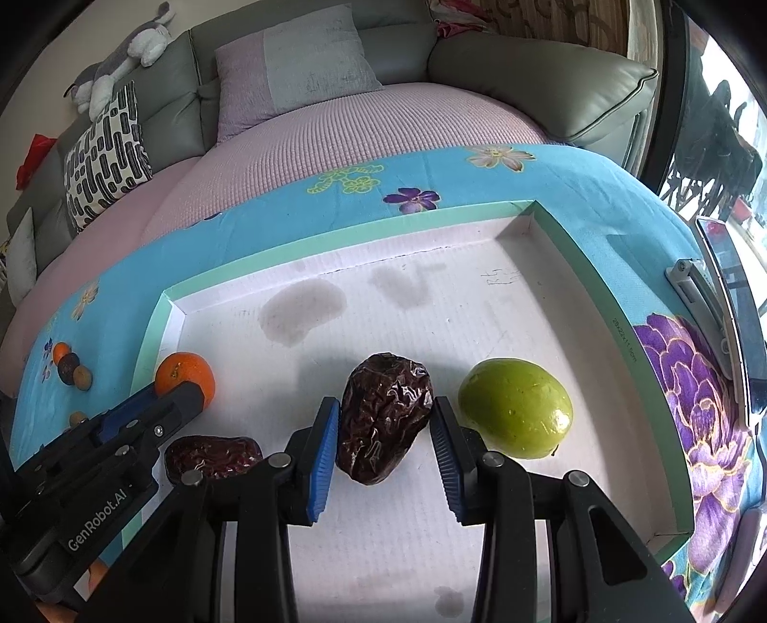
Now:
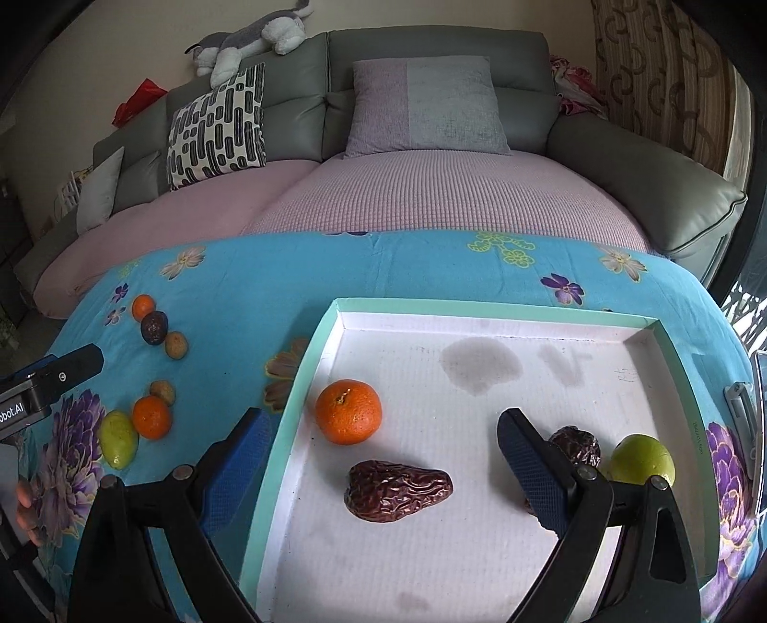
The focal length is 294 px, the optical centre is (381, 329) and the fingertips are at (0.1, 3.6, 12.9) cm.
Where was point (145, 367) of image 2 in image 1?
[69, 406]
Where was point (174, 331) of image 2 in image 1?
[78, 366]
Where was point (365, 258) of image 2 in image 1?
[211, 239]
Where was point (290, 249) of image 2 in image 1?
[156, 254]
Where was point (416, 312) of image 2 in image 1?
[233, 276]
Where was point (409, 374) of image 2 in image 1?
[231, 342]
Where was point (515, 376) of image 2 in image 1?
[337, 314]
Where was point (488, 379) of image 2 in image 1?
[305, 325]
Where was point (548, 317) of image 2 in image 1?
[374, 234]
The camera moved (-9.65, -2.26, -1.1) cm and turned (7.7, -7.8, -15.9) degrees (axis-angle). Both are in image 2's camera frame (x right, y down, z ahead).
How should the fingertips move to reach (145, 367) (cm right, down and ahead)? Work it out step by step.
In image 1: (69, 406)
Lens distortion: too large to triangulate
Depth ~ 22.9 cm
Right of the camera ~ -24.5 cm
Down from the camera ~ 3.9 cm
From the fingertips = (right, down, depth) - fingertips = (-24.5, 3.9, 22.9) - (0.1, 3.6, 12.9) = (-24.6, 0.3, 10.0) cm
Is that point where the fingertips would close? no
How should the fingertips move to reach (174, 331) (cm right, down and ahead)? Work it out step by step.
In image 1: (78, 366)
Lens distortion: too large to triangulate
Depth ~ 23.3 cm
Right of the camera ~ -20.1 cm
Down from the camera ~ 0.2 cm
From the fingertips = (right, down, depth) - fingertips = (-20.1, 0.2, 23.3) - (0.1, 3.6, 12.9) = (-20.2, -3.4, 10.4) cm
Is that point where the fingertips would close? no
